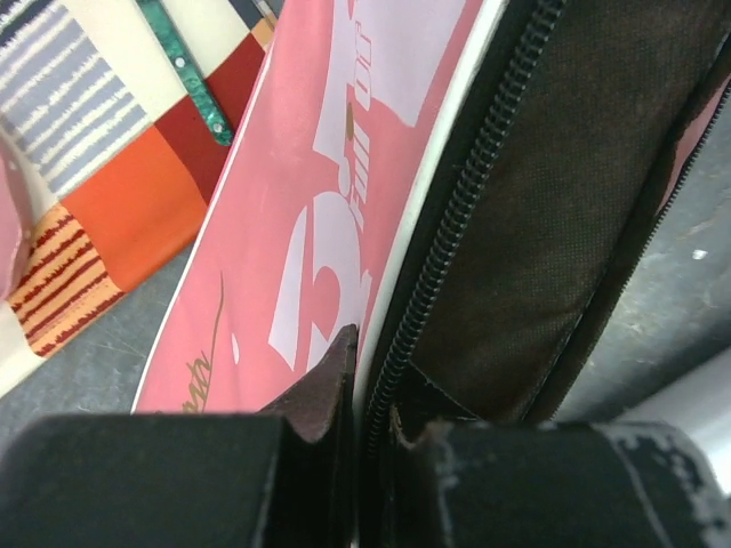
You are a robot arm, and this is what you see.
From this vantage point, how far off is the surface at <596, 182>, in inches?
Approximately 6.1 in.
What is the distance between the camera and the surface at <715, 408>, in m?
Approximately 0.262 m.
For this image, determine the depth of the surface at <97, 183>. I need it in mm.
Approximately 313 mm.
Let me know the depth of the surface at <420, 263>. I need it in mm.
Approximately 91 mm.
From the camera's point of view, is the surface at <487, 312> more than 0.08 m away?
Yep.
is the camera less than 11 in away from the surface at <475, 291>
Yep.
